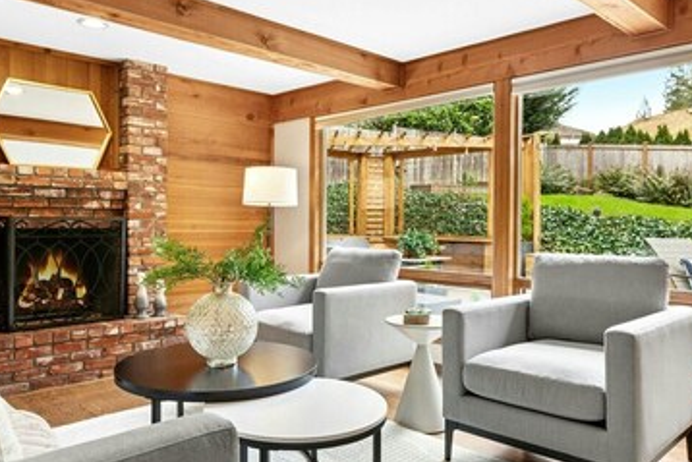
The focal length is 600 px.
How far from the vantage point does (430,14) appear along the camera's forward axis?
3.51 meters

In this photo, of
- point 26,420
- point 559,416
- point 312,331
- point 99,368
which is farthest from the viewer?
point 99,368

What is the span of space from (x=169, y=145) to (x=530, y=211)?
9.42 feet

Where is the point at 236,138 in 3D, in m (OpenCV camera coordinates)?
(-0.99, -0.84, 5.34)

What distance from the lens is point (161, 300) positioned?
14.6 ft

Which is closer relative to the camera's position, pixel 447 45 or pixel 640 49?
pixel 640 49

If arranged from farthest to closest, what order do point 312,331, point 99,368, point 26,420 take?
point 99,368 > point 312,331 > point 26,420

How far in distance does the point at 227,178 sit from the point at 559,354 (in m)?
3.51

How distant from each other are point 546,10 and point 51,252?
3512mm

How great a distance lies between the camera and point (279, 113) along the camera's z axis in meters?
5.50

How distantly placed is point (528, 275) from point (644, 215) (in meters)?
0.76

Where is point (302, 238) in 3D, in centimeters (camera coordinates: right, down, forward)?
(-40, 7, 533)

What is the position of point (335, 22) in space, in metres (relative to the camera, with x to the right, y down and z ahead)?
(-0.07, -1.28, 3.65)

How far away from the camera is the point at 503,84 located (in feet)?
12.9

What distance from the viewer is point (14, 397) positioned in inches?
140

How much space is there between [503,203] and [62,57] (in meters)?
3.25

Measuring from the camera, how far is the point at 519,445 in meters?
2.40

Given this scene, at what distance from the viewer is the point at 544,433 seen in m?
2.32

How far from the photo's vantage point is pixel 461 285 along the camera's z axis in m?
4.35

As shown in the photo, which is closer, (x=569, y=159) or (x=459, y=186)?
(x=569, y=159)

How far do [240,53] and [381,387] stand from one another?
2.27m

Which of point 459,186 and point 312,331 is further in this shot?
point 459,186

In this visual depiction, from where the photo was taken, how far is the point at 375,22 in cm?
363
